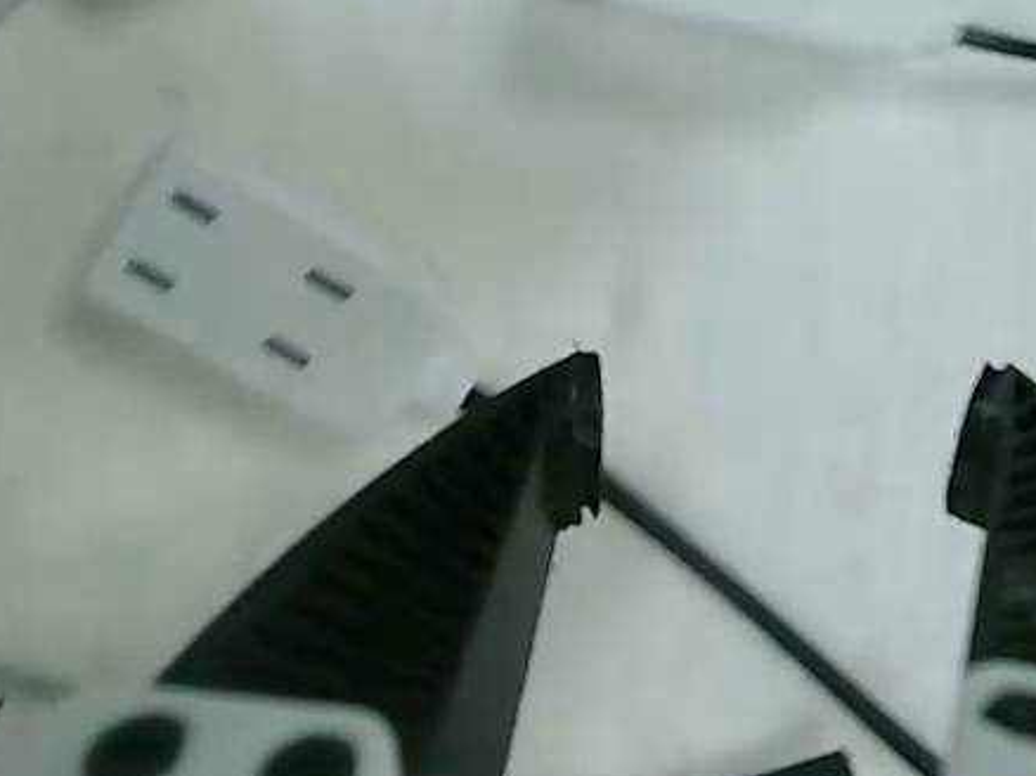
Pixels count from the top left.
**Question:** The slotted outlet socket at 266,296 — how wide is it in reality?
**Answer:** roughly 32 millimetres

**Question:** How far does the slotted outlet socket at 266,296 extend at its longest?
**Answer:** Probably 61 millimetres.

